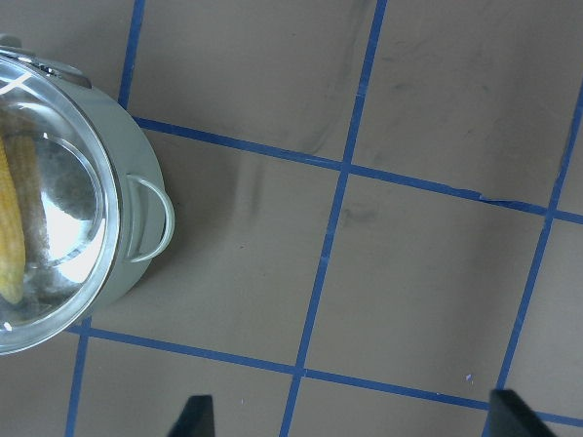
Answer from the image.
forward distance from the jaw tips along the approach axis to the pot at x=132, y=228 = 0.215 m
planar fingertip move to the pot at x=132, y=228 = left: 0.162 m / up: 0.043 m
